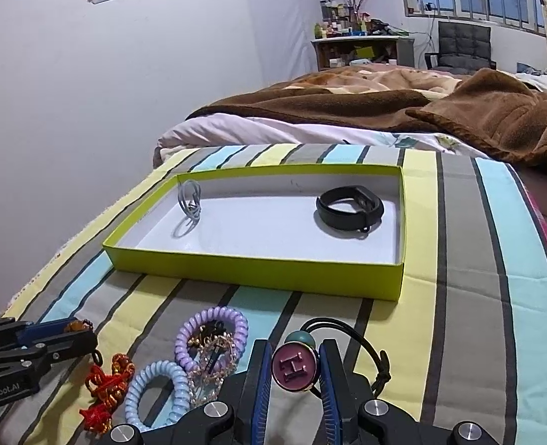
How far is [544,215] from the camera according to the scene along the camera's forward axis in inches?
15.03

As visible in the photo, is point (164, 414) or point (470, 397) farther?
point (164, 414)

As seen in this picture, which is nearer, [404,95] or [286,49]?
[404,95]

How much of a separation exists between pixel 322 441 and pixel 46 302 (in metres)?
0.325

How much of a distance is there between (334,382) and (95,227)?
0.420 meters

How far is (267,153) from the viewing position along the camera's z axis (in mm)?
453

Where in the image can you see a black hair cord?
[364, 342]

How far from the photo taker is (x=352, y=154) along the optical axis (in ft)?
1.320

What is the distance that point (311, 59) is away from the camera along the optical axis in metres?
2.270

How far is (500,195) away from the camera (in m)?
0.271

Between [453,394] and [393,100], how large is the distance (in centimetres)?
75.0

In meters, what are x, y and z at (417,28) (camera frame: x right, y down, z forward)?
(1.140, -1.684, 1.996)

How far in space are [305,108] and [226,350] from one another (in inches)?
28.04

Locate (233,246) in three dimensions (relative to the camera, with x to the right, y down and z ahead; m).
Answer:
(-0.037, 0.022, 0.280)

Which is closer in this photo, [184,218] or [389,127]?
[184,218]

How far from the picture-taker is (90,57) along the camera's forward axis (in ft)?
3.423

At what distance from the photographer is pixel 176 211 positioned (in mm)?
368

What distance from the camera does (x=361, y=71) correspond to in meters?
1.320
